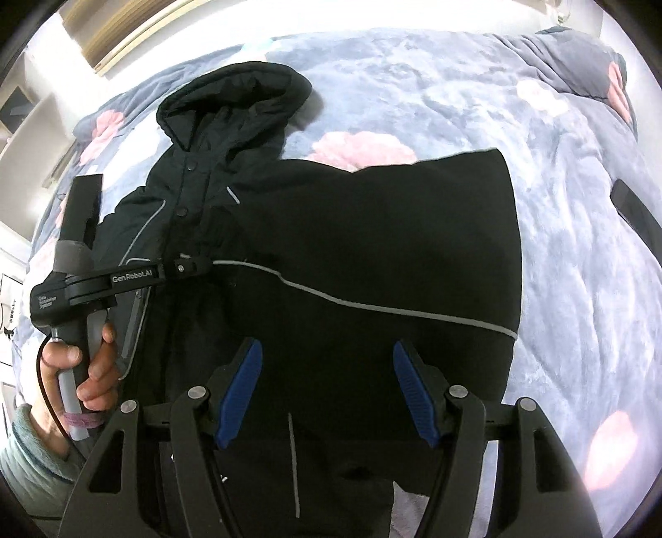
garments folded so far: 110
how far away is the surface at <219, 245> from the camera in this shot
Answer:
The surface at <219, 245> appears at a camera distance of 9.6 inches.
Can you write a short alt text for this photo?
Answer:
A black jacket is spread out on a bed while a hand at the left holds a black and grey gripper device.
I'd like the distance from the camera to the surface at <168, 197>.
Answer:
Seen from the camera, the surface at <168, 197> lies at a depth of 11.1 inches.
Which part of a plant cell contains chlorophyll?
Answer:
The chloroplasts.
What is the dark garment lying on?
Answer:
It is lying on a soft grey-blue bed cover with pink and white patches.
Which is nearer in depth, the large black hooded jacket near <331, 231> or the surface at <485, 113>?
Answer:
Measured from the camera, the closer of the large black hooded jacket near <331, 231> and the surface at <485, 113> is the large black hooded jacket near <331, 231>.
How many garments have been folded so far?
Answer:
So far, 110 garments have been folded.
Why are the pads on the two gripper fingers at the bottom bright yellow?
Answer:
They aren't yellow; they are blue.
